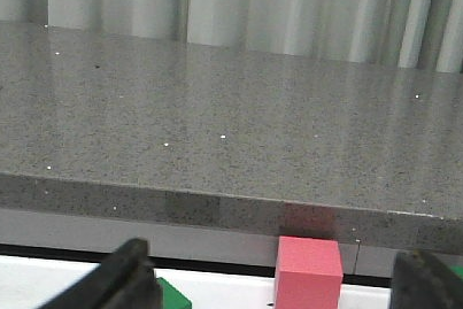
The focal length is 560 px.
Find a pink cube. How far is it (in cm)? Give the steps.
Location: (309, 272)
Opposite edges: (275, 278), (340, 284)
Span in pixels = √((340 − 275)² + (284 − 278)²) = 65 px
Real span ≈ 6.1 cm
Distance = focal length × real span / span in pixels = 560 × 6.1 / 65 = 52.6 cm
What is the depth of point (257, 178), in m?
0.609
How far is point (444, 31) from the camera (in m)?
1.169
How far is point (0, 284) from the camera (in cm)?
55.0
